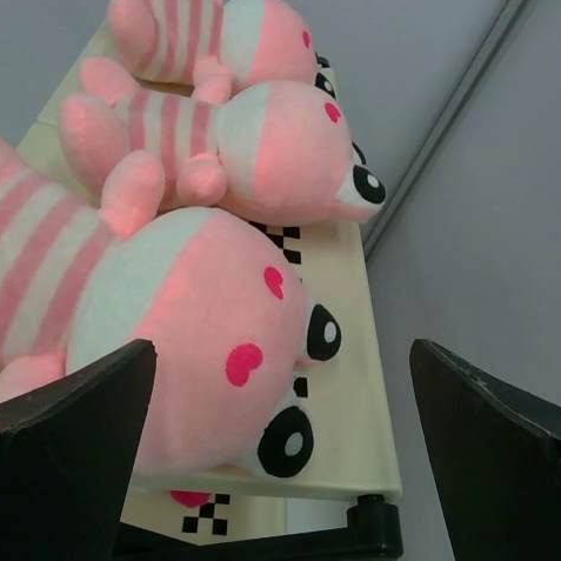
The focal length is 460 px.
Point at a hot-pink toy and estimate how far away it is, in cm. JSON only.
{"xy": [38, 281], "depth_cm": 17.4}
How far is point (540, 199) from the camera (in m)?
0.50
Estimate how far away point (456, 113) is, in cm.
69.4
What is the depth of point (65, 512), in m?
0.09
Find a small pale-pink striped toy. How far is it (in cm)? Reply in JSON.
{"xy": [220, 48], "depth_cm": 37.2}
